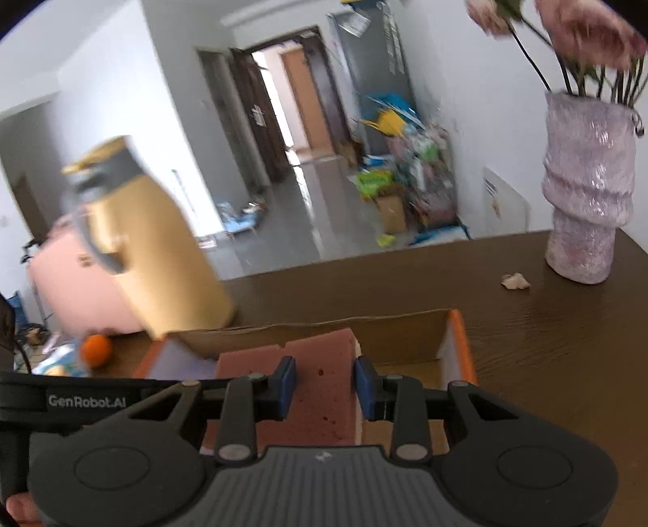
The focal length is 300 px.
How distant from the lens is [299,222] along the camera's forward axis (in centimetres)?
266.8

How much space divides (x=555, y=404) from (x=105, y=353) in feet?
2.146

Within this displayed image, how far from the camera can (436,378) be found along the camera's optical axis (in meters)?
0.270

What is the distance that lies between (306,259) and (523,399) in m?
1.959

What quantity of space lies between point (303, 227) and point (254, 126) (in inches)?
79.32

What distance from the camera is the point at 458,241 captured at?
444 mm

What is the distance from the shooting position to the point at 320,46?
3.153 meters

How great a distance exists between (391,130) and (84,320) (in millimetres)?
2339

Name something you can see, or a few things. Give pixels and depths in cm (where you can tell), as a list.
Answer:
- crumpled scrap (515, 281): 33.1 cm
- box (364, 337)
- tall tan container (154, 251): 32.4 cm
- brown table (547, 365): 23.9 cm
- orange (96, 349): 42.2 cm

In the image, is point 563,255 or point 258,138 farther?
point 258,138

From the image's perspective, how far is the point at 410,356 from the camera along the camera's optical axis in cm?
28.9

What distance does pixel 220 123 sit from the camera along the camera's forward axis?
2803 mm

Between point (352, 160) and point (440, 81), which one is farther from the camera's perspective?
point (352, 160)

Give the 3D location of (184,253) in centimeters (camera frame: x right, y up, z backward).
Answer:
(-18.2, 5.1, -36.0)

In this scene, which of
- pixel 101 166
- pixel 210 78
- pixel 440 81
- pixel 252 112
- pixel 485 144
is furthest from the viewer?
pixel 252 112

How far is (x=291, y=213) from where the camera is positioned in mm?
2900

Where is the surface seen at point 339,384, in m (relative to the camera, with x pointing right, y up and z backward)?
(0.006, -0.040, -0.127)

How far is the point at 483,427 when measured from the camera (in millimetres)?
61
